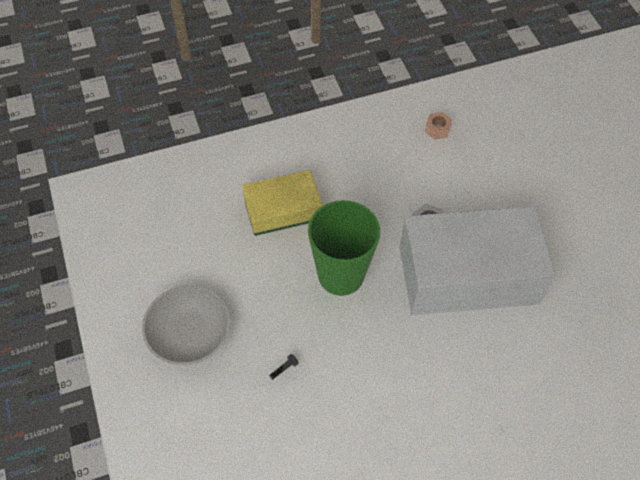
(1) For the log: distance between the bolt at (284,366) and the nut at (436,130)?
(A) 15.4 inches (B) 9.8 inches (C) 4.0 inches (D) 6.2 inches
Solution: A
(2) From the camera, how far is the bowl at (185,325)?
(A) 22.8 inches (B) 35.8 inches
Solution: B
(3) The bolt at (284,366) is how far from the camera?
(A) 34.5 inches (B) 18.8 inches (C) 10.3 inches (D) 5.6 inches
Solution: A
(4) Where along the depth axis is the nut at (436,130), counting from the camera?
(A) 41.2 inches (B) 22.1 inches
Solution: A
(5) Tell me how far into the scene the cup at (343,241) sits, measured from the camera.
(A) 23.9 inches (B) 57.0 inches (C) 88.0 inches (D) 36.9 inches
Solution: D
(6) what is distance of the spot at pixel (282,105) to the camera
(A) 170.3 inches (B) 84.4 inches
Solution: B
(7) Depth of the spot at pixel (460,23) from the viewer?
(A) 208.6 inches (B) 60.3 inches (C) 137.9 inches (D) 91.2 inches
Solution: D
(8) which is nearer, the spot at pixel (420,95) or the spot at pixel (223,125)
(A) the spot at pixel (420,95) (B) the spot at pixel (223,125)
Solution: A
